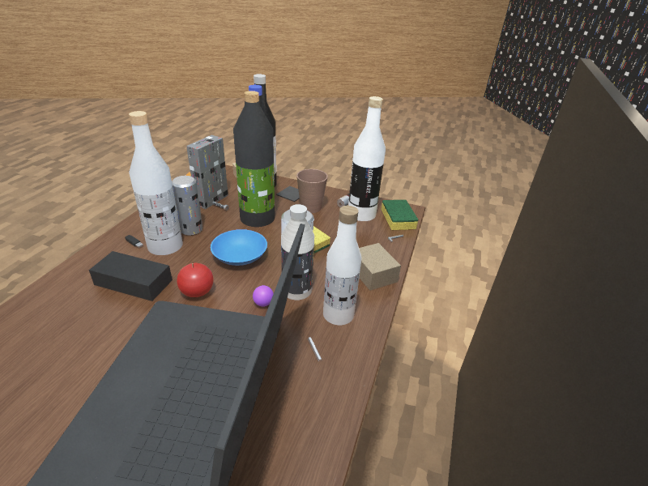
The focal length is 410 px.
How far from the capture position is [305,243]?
29.30 inches

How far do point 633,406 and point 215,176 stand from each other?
3.109 ft

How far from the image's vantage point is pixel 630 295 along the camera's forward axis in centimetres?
42.2

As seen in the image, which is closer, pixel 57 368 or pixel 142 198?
pixel 57 368

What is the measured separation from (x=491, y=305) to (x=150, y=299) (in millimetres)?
888

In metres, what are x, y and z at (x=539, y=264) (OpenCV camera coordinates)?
(0.408, 0.041, 0.784)

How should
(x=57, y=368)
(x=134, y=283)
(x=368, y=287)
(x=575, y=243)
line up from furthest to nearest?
(x=368, y=287) → (x=134, y=283) → (x=57, y=368) → (x=575, y=243)

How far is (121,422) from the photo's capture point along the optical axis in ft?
1.91

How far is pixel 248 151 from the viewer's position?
905 millimetres

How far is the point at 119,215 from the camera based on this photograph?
217.0 centimetres

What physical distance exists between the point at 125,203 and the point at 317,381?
1982mm

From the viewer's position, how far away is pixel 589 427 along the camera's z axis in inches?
17.31

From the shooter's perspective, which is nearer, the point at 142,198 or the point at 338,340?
the point at 338,340

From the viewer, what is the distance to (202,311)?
2.504 feet

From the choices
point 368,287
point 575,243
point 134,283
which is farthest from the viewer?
point 368,287

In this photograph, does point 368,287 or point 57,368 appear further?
point 368,287

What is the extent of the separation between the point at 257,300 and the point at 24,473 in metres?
0.40

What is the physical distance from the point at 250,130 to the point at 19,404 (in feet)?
2.04

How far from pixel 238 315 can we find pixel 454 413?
91.6cm

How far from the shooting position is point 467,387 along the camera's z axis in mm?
1216

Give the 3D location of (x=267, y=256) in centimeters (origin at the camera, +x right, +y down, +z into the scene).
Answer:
(-12.6, 3.0, 92.8)

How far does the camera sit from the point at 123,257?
0.84 m

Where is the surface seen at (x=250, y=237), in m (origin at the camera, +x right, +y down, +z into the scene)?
(-0.169, -0.012, 0.951)
